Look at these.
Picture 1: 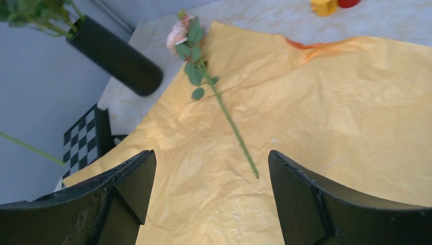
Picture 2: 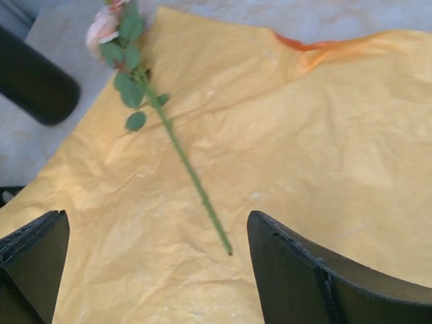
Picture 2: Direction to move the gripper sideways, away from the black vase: right.
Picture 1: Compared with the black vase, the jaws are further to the right in the image.
